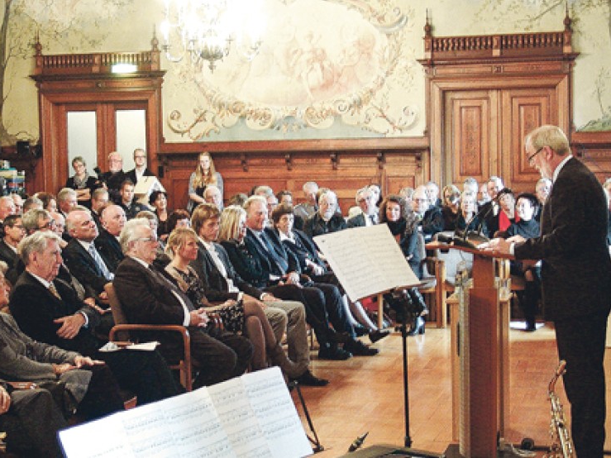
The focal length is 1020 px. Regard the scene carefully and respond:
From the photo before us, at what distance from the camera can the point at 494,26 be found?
40.8 ft

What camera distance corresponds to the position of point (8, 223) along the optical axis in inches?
277

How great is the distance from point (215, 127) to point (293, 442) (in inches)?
424

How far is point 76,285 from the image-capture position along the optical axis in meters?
6.57

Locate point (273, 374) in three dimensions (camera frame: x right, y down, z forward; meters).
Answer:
(-0.09, 0.39, 2.76)

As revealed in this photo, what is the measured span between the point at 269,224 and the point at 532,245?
438cm

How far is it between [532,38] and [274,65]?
3220 millimetres

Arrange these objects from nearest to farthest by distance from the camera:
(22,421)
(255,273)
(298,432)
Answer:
(298,432)
(22,421)
(255,273)

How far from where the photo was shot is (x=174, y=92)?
13288 millimetres

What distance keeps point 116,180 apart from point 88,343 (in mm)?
7371

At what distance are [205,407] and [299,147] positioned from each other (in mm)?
10655

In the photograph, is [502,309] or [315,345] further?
[315,345]

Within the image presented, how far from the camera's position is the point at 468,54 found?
12.5m

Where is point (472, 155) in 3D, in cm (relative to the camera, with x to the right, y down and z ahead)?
(208, -91, 1274)

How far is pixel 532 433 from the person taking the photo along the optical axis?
539 centimetres

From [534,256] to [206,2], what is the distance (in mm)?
6914

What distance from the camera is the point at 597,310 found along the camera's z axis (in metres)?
4.25

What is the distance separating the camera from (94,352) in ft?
17.4

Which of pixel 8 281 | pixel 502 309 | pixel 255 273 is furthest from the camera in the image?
pixel 255 273

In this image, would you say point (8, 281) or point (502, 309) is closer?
point (502, 309)

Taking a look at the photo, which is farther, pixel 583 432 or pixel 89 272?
pixel 89 272

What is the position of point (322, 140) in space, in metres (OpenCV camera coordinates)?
(0.22, -1.12, 12.97)

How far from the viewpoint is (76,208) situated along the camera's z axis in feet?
23.0
